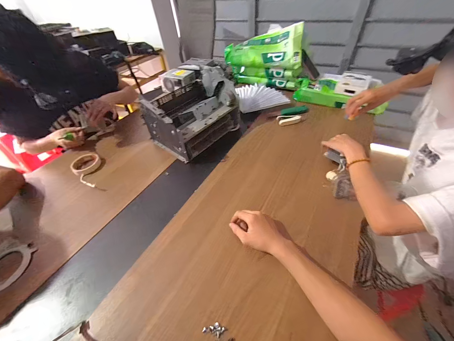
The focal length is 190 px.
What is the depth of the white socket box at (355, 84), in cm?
84.0
